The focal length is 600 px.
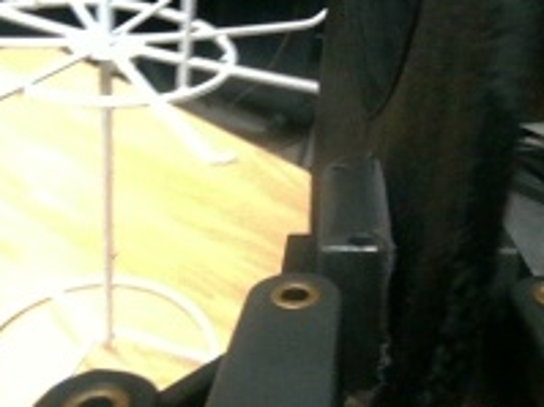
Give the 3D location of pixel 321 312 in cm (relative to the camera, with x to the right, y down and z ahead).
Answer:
(0.6, 1.3, 7.0)

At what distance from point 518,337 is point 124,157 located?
1.650ft

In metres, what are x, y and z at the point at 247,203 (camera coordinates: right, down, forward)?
(-0.019, 0.000, 0.515)

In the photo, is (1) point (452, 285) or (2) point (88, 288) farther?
(2) point (88, 288)

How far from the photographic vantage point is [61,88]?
62.8 cm

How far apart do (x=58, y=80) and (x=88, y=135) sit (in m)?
0.115

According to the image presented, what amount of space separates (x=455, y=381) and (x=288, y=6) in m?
1.623

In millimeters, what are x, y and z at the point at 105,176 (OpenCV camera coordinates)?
(-74, -13, 278)

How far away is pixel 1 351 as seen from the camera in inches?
14.18

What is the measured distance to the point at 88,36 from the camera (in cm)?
23.7

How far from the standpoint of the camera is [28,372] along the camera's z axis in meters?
0.352

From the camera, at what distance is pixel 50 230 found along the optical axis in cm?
45.0

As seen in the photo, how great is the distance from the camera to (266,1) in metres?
1.549

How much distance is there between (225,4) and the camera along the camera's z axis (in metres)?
1.478

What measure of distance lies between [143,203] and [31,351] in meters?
0.160

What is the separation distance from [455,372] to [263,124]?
1797 millimetres

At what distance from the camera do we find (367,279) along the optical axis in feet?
0.252

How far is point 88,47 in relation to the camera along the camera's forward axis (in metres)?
0.229

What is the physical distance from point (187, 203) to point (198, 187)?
0.087 ft
